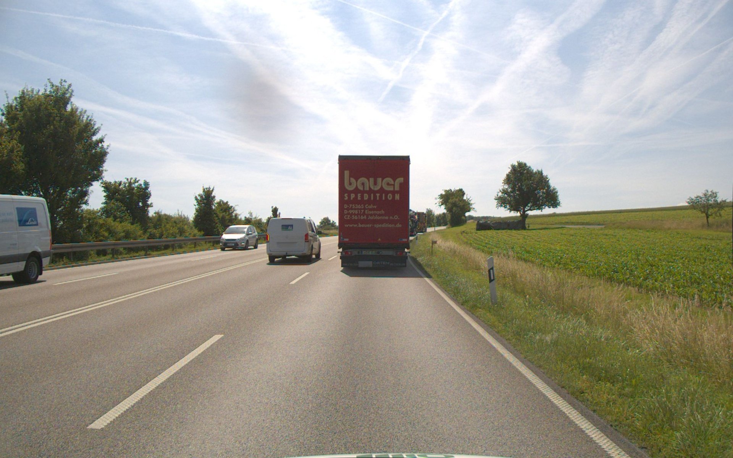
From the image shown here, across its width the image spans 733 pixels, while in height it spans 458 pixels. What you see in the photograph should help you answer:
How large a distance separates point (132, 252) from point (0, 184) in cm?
1161

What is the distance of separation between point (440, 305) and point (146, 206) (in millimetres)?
33564

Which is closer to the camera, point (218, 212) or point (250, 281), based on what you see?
point (250, 281)

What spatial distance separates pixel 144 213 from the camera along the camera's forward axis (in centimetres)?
4118

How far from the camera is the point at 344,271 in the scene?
21.1 m

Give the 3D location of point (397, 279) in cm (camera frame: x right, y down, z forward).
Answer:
(76, 154, 1833)

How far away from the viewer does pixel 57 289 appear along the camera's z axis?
15.7 metres

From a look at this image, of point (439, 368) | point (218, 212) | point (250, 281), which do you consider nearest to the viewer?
point (439, 368)

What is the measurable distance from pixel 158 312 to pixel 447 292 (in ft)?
21.8

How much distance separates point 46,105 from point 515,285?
24.5m

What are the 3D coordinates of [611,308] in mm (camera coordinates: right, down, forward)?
(4442, 1488, 11480)

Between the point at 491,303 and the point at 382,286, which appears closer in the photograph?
the point at 491,303

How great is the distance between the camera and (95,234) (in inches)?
1327

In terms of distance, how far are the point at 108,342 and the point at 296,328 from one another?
2.62 metres

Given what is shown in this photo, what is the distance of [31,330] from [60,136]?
22.1 m

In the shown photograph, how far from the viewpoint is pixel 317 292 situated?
14.4 meters

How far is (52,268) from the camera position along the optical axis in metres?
18.3

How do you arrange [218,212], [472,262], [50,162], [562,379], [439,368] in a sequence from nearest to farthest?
[562,379], [439,368], [472,262], [50,162], [218,212]

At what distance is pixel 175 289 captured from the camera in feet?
50.2

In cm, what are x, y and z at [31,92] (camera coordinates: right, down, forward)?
(-1630, -604, 2950)

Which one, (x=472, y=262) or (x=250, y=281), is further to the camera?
(x=472, y=262)

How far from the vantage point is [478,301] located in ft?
40.1

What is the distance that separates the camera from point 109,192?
132 feet
